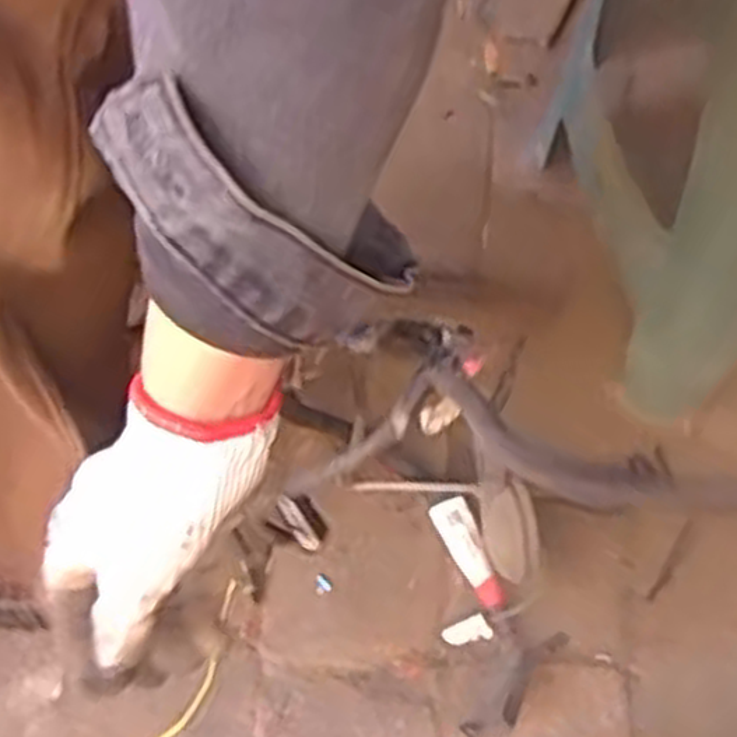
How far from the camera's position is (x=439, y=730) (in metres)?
0.635

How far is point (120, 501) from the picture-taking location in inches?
17.33

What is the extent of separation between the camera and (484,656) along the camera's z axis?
2.149 ft

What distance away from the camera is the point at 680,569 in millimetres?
690

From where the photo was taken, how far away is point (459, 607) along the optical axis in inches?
26.41

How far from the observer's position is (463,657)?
65.9 centimetres

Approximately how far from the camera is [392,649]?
0.663 meters

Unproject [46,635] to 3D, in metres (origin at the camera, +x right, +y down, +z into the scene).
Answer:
(-0.201, 0.169, 0.667)

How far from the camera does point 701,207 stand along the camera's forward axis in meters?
0.626

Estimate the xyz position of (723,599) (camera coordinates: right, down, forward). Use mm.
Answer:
(236, 153, 685)

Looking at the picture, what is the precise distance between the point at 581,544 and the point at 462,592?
0.087m

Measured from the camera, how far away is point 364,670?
0.655m

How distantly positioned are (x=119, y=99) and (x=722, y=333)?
42.4 centimetres

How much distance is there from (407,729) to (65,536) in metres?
0.281

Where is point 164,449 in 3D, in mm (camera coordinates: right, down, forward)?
(-81, 33, 430)

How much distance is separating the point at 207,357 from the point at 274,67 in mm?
114
